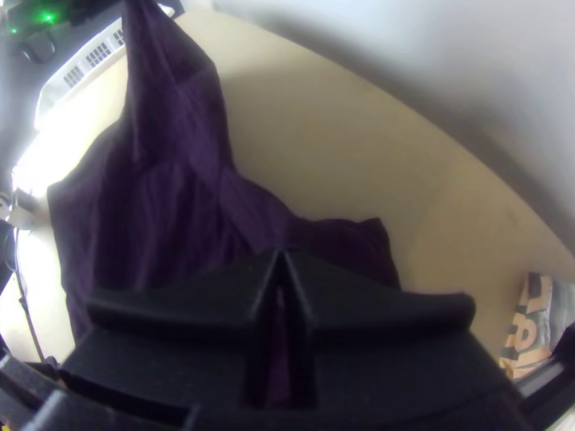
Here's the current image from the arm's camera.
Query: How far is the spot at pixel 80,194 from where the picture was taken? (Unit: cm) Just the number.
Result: 39
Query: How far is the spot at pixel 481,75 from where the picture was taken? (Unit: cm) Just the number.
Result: 36
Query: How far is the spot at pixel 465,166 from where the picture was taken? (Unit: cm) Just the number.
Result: 32
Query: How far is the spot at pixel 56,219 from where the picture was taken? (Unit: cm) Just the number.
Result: 37
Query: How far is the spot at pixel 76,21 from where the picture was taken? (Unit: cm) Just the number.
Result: 19
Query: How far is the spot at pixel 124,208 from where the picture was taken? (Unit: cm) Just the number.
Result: 36
